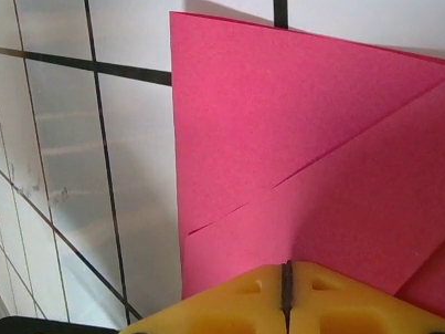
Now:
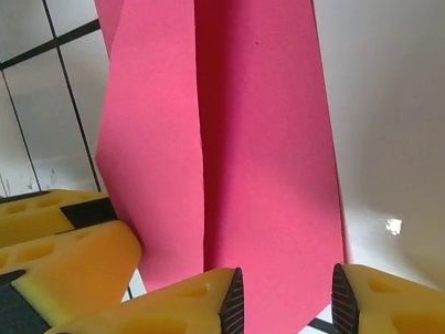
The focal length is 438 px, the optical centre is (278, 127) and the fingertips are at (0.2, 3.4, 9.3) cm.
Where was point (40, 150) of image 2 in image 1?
[53, 162]
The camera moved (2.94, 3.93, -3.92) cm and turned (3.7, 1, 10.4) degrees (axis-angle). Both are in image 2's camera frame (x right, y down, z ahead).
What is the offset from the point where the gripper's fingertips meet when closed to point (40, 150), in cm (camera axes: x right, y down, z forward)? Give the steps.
Match in image 1: (53, 162)
Lens distortion: small
Without the rotation = (53, 162) rotated by (-3.7, -1, -10.4) degrees = (54, 233)
Disparity in y = 233 - 150 = 83 px
Pixels from centre = 233 - 127 = 106 px
Depth = (focal length × move down - pixels from centre × move ahead) / disparity = (438 × 3.93 - 106 × (-3.92)) / 83 = (1721.34 - (-415.52)) / 83 = 2136.86 / 83 = 25.7 cm
Right of the camera ≈ -14.1 cm
Down from the camera ≈ 1.4 cm
Offset = (right, down, depth) - fingertips = (-14.1, 1.4, 25.7) - (0.2, 3.4, 9.3) = (-14.3, -2.0, 16.4) cm
Would closing now pinch that exact spot? no
